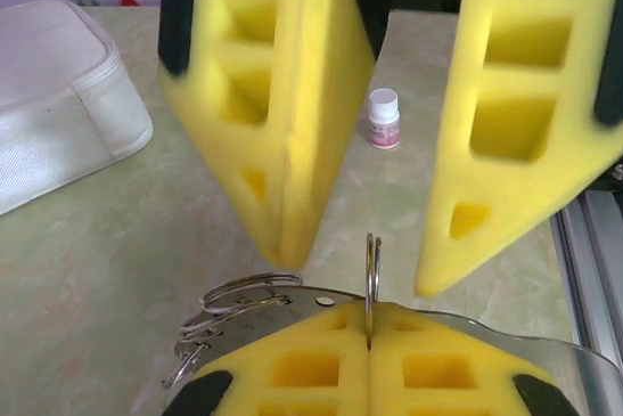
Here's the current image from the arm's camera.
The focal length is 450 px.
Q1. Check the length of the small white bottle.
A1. 56 mm

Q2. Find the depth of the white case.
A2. 384 mm

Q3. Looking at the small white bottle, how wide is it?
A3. 26 mm

